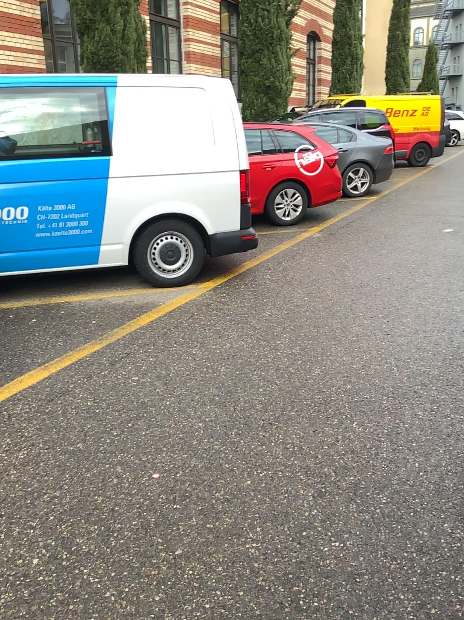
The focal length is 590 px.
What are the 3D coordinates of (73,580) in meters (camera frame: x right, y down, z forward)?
(-0.55, 0.94, 2.04)

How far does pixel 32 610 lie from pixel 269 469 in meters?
1.15

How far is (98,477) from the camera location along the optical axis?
262 centimetres

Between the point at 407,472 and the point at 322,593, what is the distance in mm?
859

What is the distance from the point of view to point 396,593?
1.98 metres

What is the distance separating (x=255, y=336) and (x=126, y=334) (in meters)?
0.97

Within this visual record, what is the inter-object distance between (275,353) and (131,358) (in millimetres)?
966

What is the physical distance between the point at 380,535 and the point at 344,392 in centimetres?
124

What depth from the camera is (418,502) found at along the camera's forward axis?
8.01 ft

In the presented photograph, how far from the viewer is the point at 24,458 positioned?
9.12 feet

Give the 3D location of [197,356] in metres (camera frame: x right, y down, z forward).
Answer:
(-0.23, 0.31, 3.95)

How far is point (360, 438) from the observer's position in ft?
9.59

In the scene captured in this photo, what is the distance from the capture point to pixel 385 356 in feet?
12.8

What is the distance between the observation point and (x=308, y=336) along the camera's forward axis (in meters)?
4.27

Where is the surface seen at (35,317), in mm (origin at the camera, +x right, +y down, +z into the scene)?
(-1592, 61, 4722)

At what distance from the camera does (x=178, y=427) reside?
304 cm

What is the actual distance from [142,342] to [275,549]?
2.28 metres

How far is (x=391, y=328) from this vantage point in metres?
4.37
